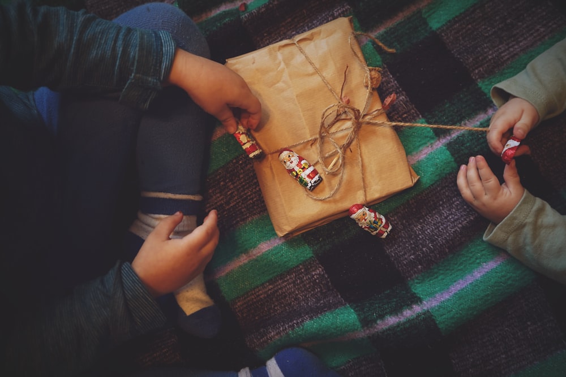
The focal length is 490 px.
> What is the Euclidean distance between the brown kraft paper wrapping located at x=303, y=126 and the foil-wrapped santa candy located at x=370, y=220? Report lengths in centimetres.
14.5 cm.
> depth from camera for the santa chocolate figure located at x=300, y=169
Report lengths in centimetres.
59.4 cm.
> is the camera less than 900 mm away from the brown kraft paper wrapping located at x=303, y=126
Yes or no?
Yes.
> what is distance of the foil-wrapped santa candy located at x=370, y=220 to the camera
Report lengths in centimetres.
60.7 cm.
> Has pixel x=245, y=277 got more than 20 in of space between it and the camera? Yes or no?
Yes.
